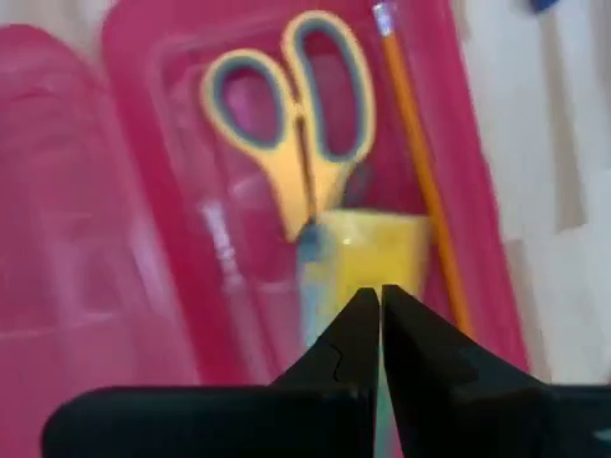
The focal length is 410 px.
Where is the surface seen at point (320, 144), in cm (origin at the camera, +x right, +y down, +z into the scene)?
(0.7, -3.8, 18.7)

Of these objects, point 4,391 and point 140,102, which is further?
point 4,391

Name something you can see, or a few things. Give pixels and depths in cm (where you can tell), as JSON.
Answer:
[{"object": "crayon box", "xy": [368, 256]}, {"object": "yellow-handled scissors", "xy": [292, 116], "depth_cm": 18.8}, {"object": "orange pencil", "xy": [419, 167], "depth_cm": 19.5}]

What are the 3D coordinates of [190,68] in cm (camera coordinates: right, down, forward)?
(-5.2, -7.3, 19.1)

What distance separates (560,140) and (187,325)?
207mm

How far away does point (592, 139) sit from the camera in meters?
0.19

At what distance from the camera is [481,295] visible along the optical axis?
20.4cm

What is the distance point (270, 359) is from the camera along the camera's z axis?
0.21 metres

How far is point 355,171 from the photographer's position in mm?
195

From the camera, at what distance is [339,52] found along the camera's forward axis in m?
0.18

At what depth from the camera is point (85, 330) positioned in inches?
8.44

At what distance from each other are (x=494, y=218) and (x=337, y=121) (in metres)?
0.09

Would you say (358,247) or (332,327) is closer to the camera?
(332,327)

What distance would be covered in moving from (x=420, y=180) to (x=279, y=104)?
2.95 inches

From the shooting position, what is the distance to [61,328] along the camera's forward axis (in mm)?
215

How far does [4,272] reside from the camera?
214 mm

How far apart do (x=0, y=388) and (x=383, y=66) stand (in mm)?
248

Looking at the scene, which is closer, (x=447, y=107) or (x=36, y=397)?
(x=447, y=107)
